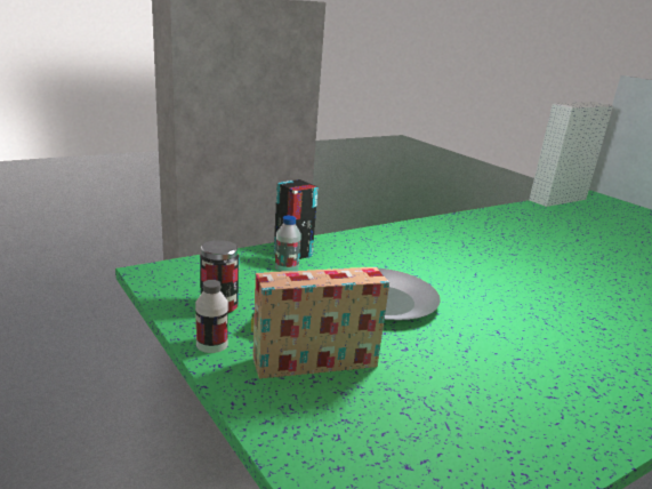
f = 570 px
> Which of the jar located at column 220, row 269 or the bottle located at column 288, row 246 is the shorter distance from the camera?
the jar
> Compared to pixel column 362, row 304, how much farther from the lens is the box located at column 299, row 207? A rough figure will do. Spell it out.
forty-two centimetres
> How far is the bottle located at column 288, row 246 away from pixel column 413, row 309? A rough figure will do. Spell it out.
thirty-three centimetres
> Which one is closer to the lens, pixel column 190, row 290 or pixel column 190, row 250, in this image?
pixel column 190, row 290
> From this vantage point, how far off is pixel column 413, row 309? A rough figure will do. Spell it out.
one hundred twenty-three centimetres
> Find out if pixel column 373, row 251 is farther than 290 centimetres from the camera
no
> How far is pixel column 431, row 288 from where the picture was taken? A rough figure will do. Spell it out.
one hundred twenty-nine centimetres
